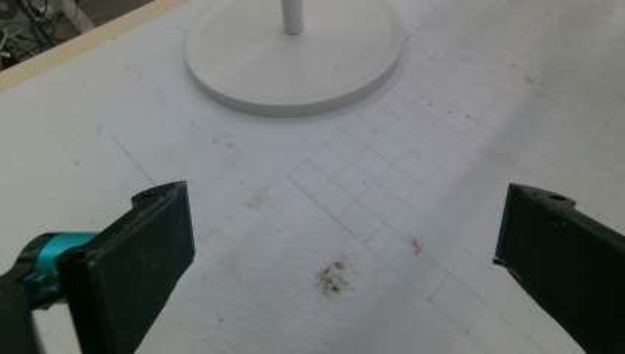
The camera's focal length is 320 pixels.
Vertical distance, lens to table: 19.5 centimeters
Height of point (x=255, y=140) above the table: 0.0 centimeters
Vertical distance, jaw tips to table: 9.5 centimeters
